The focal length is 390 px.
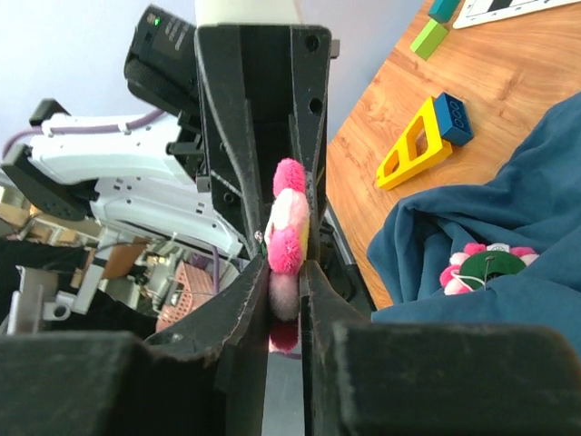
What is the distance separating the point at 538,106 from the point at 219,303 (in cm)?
40.6

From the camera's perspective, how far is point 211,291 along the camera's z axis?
39.00 inches

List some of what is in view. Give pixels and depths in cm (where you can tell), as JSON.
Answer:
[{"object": "brooch", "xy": [288, 227], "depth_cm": 12.2}, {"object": "yellow block", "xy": [416, 145]}]

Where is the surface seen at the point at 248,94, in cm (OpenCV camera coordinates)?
(-2.3, -6.6, 21.1)

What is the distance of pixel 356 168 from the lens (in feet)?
2.125

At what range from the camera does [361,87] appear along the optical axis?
30.45 inches

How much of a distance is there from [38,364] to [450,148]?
1.523 ft

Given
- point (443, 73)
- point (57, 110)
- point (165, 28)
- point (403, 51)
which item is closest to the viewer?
point (165, 28)

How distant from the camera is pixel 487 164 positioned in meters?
0.405

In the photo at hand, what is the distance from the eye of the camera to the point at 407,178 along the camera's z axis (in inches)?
19.87

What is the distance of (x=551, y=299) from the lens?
20.2 centimetres

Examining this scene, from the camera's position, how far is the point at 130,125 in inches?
15.09

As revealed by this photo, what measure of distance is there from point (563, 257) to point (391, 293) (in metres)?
0.161

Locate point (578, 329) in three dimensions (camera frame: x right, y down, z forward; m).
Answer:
(0.144, 0.055, 0.188)

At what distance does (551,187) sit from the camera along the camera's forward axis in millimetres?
300

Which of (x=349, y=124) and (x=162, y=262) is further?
(x=162, y=262)

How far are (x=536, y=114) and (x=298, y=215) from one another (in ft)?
1.186
